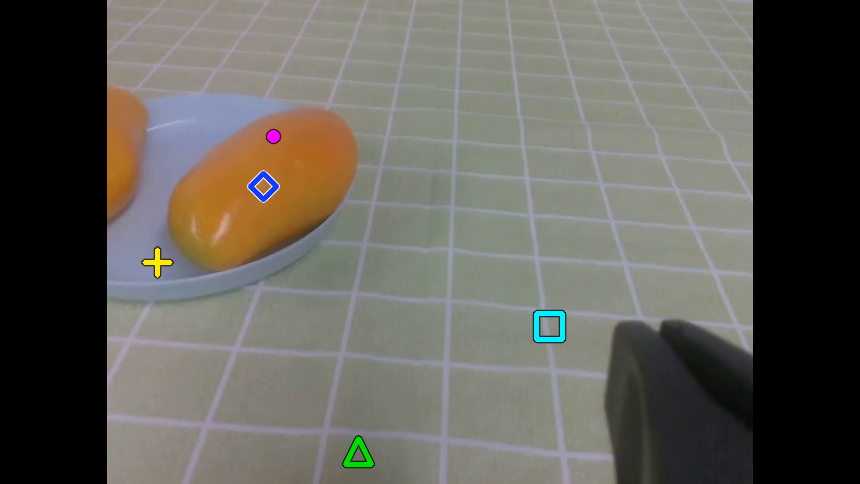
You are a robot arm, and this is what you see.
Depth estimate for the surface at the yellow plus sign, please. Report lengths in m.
approx. 0.327m
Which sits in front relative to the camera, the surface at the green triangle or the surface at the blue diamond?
the surface at the green triangle
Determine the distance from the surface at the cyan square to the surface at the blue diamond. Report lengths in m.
approx. 0.164m
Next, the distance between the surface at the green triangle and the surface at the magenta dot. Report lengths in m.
approx. 0.176m
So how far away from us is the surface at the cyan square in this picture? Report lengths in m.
approx. 0.319m
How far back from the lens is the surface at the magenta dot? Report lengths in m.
approx. 0.336m
